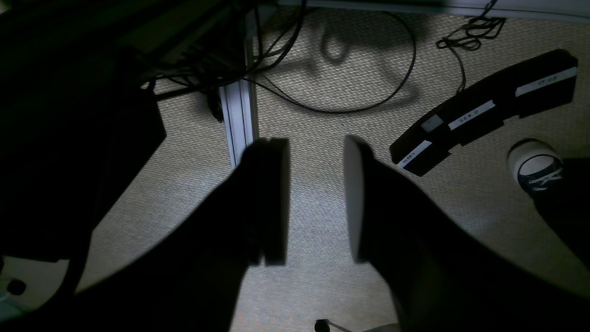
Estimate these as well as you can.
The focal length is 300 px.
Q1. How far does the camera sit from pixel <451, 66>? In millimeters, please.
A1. about 572 mm

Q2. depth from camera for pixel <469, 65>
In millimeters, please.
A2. about 544 mm

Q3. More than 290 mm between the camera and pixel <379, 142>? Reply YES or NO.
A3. YES

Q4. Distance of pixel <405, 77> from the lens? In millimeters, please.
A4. about 595 mm

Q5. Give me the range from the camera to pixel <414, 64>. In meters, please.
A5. about 0.578 m

